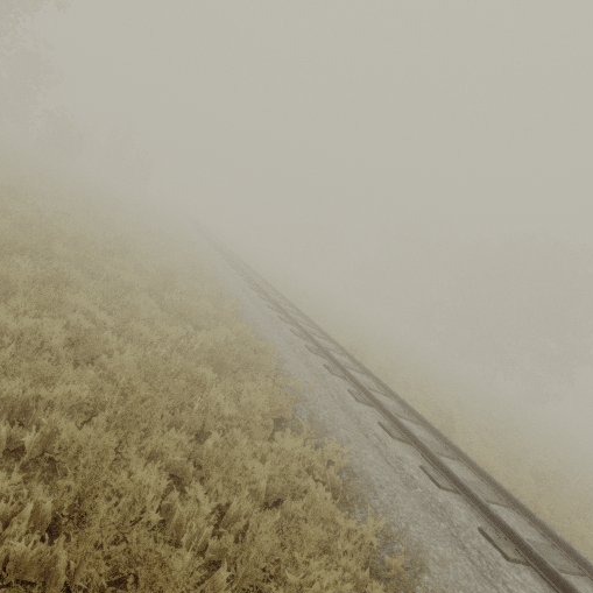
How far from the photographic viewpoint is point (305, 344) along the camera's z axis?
10924 millimetres

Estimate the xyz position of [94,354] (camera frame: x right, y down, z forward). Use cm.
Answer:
(-293, 84, 525)

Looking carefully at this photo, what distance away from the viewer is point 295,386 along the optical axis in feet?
25.6

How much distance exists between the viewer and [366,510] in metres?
5.12

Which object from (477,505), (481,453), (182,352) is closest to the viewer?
(477,505)

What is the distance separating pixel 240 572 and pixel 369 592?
163 cm

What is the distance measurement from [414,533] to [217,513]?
2637mm

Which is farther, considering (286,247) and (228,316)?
(286,247)

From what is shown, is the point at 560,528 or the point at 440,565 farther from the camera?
the point at 560,528

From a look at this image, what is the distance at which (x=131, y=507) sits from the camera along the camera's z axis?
343cm

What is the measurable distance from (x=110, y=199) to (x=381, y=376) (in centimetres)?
1787

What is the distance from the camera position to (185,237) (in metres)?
23.1

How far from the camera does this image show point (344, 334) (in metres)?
19.4

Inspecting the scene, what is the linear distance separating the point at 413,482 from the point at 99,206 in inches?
678

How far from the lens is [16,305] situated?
5047 millimetres

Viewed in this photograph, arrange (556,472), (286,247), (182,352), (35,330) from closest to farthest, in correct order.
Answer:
1. (35,330)
2. (182,352)
3. (556,472)
4. (286,247)

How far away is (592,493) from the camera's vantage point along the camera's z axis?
1452 cm

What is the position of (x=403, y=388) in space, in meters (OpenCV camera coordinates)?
(3.92, 3.38, 14.32)

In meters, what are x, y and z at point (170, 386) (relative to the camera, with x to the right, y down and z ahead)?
(-1.70, 1.19, 4.96)

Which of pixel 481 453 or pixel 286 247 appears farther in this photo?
pixel 286 247

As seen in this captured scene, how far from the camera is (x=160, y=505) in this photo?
12.4 feet
